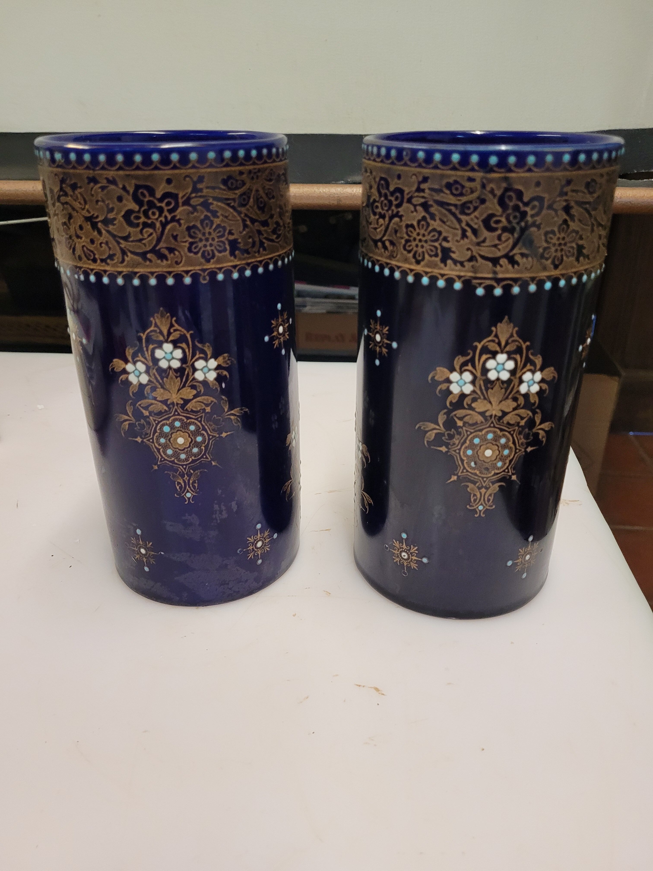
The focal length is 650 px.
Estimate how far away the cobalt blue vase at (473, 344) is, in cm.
44.1
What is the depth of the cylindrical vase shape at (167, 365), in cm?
45.4
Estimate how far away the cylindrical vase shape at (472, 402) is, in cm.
44.1
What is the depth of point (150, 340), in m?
0.381
